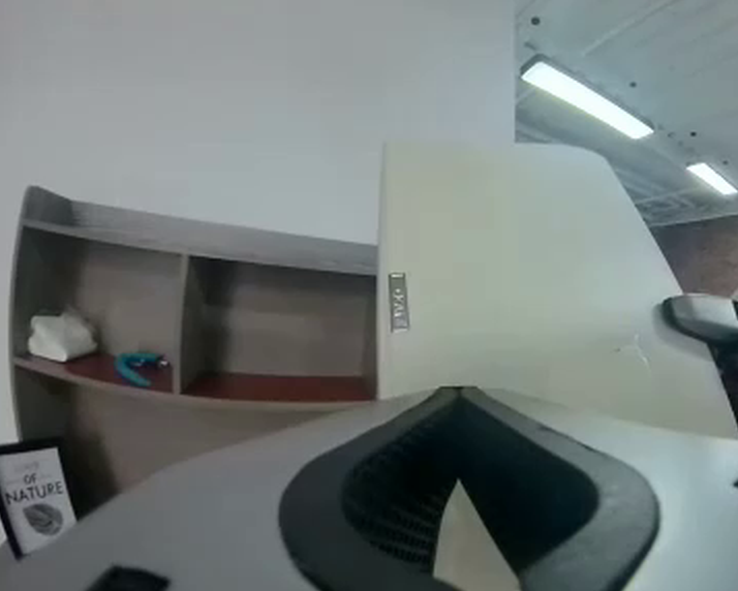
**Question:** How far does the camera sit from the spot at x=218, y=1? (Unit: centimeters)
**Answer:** Approximately 54.0 centimeters.

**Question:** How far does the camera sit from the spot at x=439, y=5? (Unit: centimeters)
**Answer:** Approximately 63.7 centimeters.

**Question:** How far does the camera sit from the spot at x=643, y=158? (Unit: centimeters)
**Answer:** Approximately 239.3 centimeters.

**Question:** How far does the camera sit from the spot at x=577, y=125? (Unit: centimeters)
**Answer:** Approximately 216.0 centimeters.

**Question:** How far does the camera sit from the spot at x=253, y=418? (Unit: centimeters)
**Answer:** Approximately 62.2 centimeters.

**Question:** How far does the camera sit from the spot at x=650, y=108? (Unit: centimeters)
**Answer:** Approximately 164.1 centimeters.

